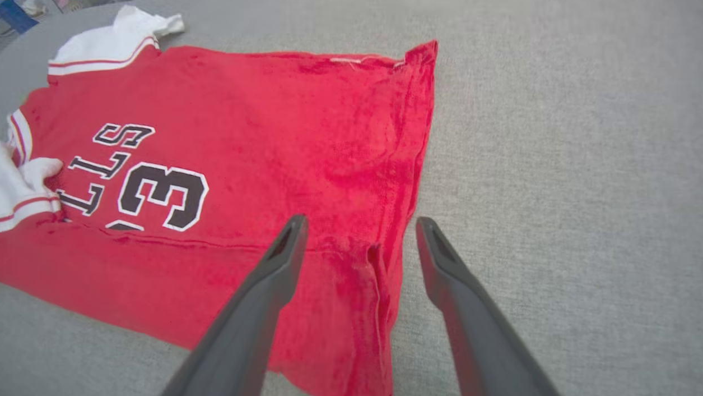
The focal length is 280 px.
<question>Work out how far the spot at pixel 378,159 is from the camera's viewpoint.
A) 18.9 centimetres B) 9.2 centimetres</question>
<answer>A) 18.9 centimetres</answer>
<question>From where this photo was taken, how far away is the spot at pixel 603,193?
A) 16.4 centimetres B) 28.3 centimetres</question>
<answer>A) 16.4 centimetres</answer>
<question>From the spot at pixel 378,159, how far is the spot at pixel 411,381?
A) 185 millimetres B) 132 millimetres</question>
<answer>B) 132 millimetres</answer>
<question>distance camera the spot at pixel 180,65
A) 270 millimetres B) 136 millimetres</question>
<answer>A) 270 millimetres</answer>
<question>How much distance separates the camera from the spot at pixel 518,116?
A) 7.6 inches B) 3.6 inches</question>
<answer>A) 7.6 inches</answer>
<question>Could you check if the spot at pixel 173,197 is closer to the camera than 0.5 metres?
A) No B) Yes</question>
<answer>B) Yes</answer>
